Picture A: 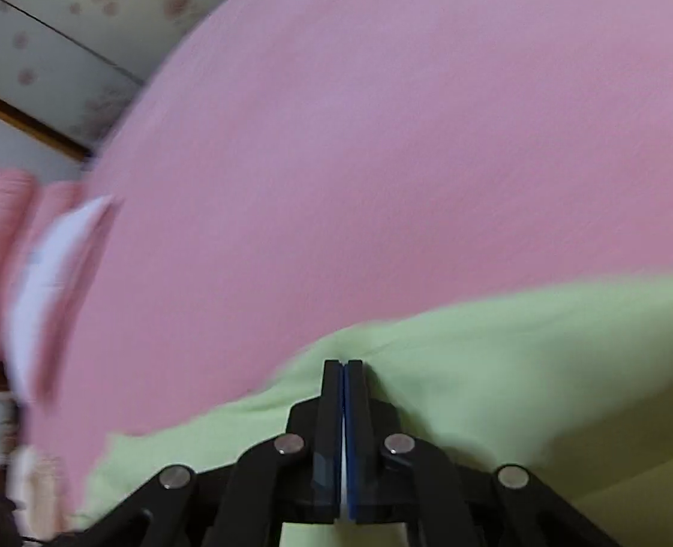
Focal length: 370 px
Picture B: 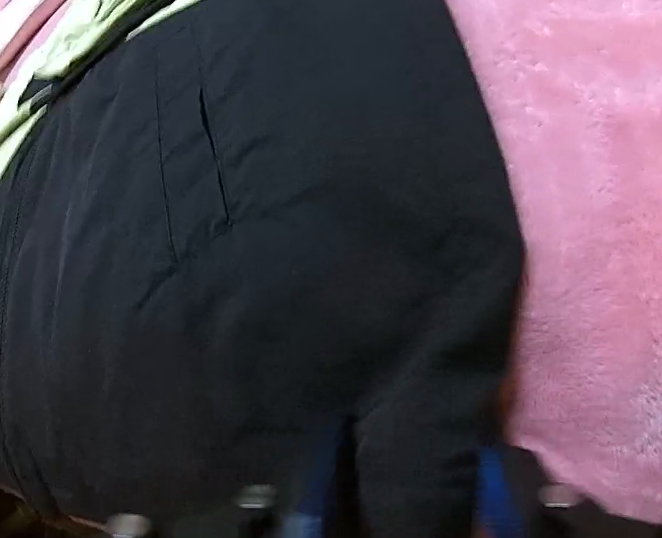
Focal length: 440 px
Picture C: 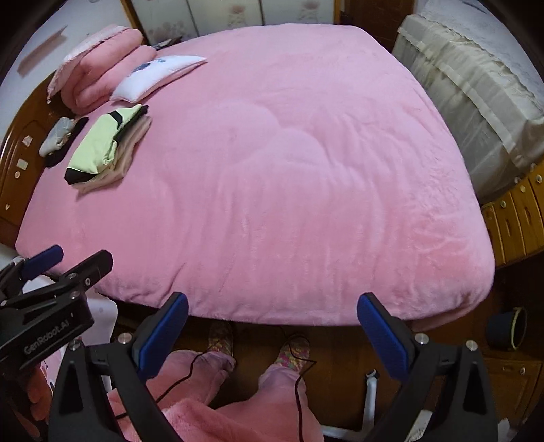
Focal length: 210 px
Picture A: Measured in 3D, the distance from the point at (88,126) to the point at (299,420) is 2305 millimetres.
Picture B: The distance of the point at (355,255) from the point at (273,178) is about 37 millimetres.
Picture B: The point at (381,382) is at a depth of 98 millimetres.
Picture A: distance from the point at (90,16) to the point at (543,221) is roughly 2035 millimetres
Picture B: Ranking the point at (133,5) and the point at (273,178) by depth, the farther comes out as the point at (133,5).
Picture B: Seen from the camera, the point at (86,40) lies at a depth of 295 millimetres.
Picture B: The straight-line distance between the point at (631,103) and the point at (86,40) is 386 millimetres.
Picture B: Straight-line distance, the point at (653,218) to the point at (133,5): 363 millimetres.
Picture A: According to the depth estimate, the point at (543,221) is 87 millimetres from the camera.
